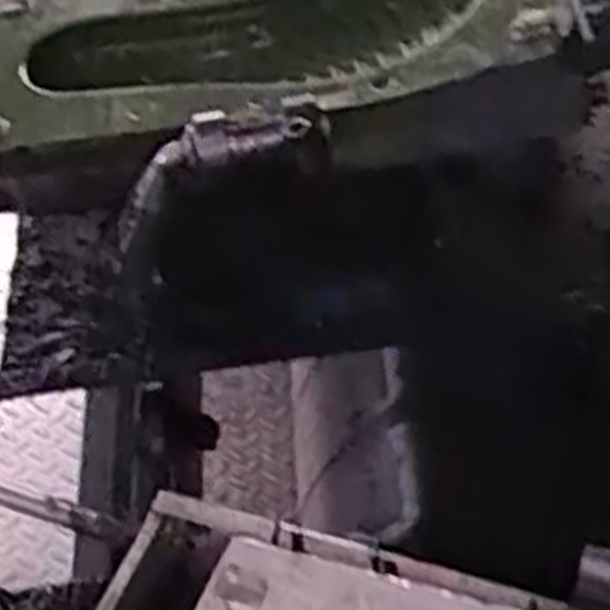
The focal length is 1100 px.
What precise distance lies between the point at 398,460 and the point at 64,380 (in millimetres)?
274

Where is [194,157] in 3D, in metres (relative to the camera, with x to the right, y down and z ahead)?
(-0.058, -0.077, 0.582)

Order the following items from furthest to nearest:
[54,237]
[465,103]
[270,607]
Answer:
[54,237]
[465,103]
[270,607]

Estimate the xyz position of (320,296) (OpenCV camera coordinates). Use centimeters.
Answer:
(1.1, -0.5, 74.5)

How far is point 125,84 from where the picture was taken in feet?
2.11

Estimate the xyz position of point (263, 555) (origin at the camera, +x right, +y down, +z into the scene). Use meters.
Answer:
(-0.017, 0.101, 0.436)

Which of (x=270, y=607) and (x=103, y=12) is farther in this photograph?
(x=103, y=12)

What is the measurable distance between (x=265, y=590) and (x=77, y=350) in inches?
12.49

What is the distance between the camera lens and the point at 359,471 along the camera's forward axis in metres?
0.86

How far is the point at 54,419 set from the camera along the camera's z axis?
145.5cm

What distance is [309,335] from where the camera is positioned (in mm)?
689

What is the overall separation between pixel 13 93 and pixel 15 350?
173 millimetres

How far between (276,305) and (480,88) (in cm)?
22.5

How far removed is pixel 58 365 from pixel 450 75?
30.0 centimetres

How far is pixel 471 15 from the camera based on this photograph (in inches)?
25.58

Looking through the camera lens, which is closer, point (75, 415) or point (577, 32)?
point (577, 32)

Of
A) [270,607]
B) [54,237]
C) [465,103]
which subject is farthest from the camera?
[54,237]

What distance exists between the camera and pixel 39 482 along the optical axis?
4.610ft

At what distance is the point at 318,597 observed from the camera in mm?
421

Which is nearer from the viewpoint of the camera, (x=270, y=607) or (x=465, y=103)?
(x=270, y=607)

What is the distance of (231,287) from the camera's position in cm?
75.6

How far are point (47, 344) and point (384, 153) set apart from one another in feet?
0.84

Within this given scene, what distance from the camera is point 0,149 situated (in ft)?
2.04
